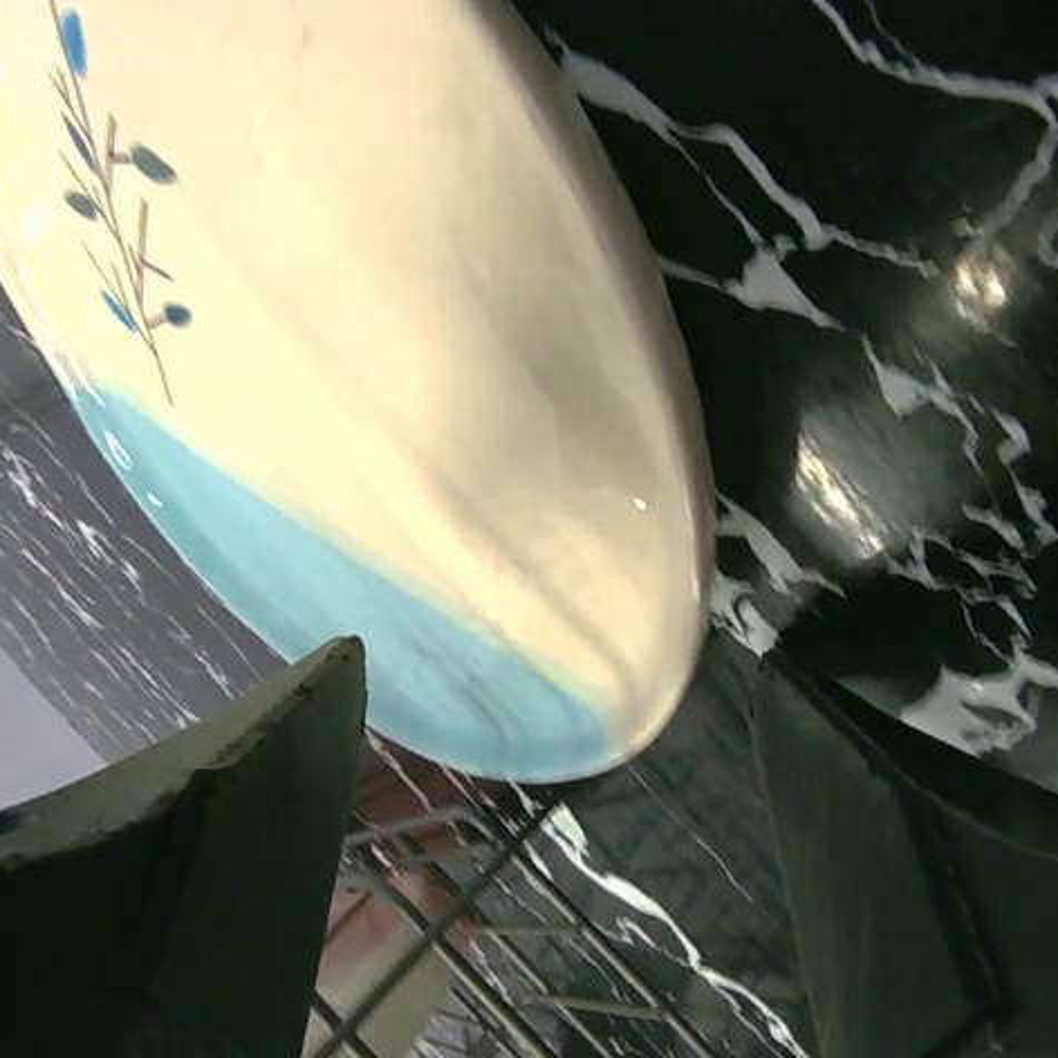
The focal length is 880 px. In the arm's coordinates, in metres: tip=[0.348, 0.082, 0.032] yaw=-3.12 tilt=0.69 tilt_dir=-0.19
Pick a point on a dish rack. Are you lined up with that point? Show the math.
Dish rack: pixel (512, 935)
Going straight down, the gripper lands at: (604, 611)
Error right in the picture ~ -0.048 m
Error up in the picture ~ -0.222 m
Picture right, in the arm's axes = (cos(yaw), sin(yaw)) = (cos(-3.12), sin(-3.12)) = (-1.000, -0.022)
Picture up, in the arm's axes = (-sin(yaw), cos(yaw)) = (0.022, -1.000)
Move = error right * picture right + error up * picture up = -0.048 * (-1.000, -0.022) + (-0.222) * (0.022, -1.000) = (0.043, 0.223) m
New position = tip + move = (0.348, 0.082) + (0.043, 0.223) = (0.391, 0.305) m
Distance to move = sqrt(0.043**2 + 0.223**2) = 0.227 m
Lined up (within 0.02 m)? 0.227 >= 0.02, so no
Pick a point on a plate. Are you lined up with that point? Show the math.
Plate: pixel (321, 256)
Going straight down, the gripper lands at: (604, 611)
Error right in the picture ~ -0.059 m
Error up in the picture ~ 0.052 m
Picture right, in the arm's axes = (cos(yaw), sin(yaw)) = (cos(-3.12), sin(-3.12)) = (-1.000, -0.022)
Picture up, in the arm's axes = (-sin(yaw), cos(yaw)) = (0.022, -1.000)
Move = error right * picture right + error up * picture up = -0.059 * (-1.000, -0.022) + 0.052 * (0.022, -1.000) = (0.060, -0.051) m
New position = tip + move = (0.348, 0.082) + (0.060, -0.051) = (0.408, 0.031) m
Distance to move = sqrt(0.060**2 + (-0.051)**2) = 0.079 m
Lined up (within 0.02 m)? 0.079 >= 0.02, so no
